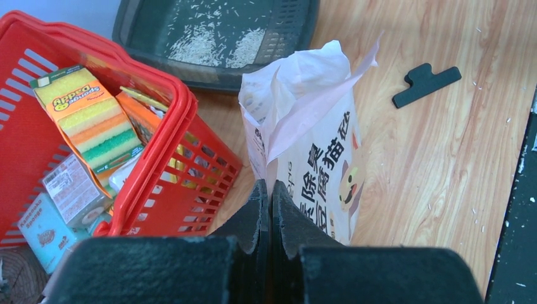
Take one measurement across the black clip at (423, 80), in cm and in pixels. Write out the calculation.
Actual span ≈ 4.3 cm
Edge pixels: (417, 67), (429, 93)
Span in the image = √((429 - 417)² + (93 - 67)²) = 29 px
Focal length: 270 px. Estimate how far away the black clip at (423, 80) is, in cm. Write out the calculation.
Distance from the camera = focal length × actual span / span in the image = 270 × 4.3 / 29 = 40.0 cm
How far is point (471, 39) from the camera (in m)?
0.416
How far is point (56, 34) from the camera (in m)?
0.317
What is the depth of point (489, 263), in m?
0.343
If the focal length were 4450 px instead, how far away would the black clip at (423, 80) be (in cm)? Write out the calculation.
Distance from the camera = focal length × actual span / span in the image = 4450 × 4.3 / 29 = 659.8 cm
